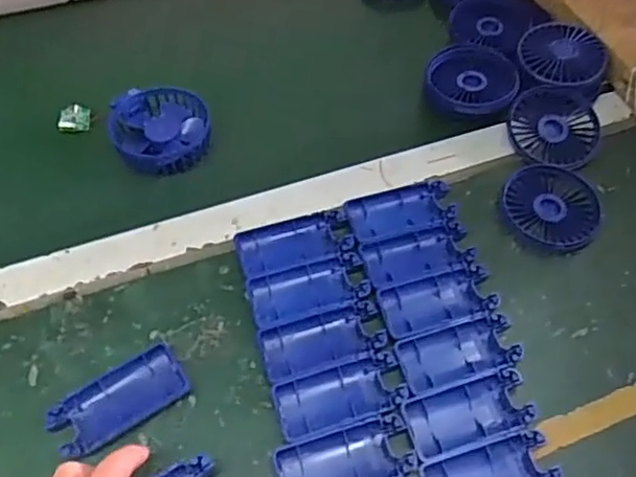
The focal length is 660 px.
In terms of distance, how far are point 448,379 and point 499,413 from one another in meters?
0.04

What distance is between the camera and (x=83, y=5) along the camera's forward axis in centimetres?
75.8

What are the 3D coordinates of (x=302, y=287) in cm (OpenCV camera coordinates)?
(-1.2, 3.9, 53.1)

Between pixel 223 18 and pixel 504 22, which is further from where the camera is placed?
pixel 223 18

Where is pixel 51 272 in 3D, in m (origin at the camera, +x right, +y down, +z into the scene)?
(-0.212, 0.027, 0.537)

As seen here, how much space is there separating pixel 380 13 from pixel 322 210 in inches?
11.95

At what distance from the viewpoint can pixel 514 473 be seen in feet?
1.48

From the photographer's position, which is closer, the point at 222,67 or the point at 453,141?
the point at 453,141

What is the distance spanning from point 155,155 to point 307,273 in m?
0.19

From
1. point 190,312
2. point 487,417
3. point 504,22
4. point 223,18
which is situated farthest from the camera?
point 223,18

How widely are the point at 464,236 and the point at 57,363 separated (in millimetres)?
338

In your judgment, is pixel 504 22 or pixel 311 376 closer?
pixel 311 376

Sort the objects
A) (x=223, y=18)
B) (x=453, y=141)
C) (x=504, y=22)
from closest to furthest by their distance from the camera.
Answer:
(x=453, y=141), (x=504, y=22), (x=223, y=18)

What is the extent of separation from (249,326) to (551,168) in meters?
0.30

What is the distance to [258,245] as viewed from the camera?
551 millimetres

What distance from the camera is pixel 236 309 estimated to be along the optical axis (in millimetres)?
525

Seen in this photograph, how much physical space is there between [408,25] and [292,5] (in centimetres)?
14.0

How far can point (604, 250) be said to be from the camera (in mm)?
556

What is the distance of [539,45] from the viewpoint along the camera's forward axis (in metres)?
0.64

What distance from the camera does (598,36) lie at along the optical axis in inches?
25.53

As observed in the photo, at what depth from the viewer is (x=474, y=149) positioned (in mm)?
605

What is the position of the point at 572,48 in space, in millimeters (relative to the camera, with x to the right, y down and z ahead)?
(251, -187, 633)

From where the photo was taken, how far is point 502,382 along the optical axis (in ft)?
1.58
